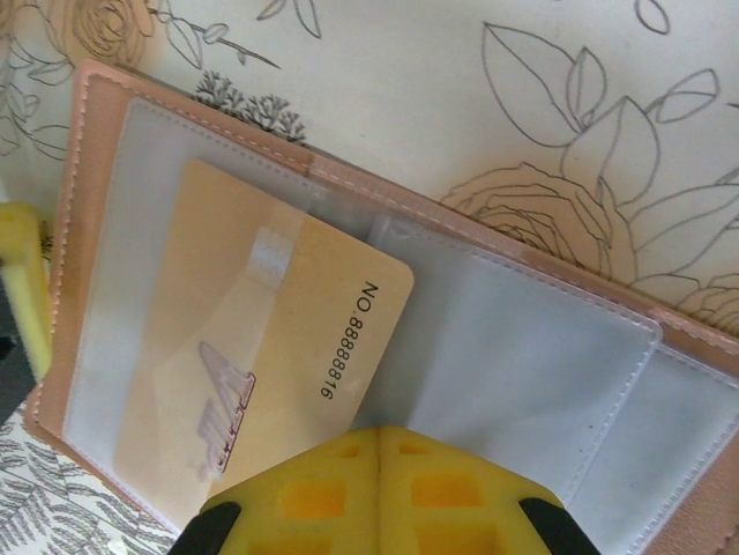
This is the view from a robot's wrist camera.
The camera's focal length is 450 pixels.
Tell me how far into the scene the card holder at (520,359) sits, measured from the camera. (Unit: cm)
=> 8.8 cm
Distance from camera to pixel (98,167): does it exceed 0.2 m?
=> no
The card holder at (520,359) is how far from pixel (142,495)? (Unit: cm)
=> 11.0 cm
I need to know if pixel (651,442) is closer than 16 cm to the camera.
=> yes
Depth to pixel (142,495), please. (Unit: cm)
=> 12.5 cm
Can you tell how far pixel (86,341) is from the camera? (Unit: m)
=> 0.120 m
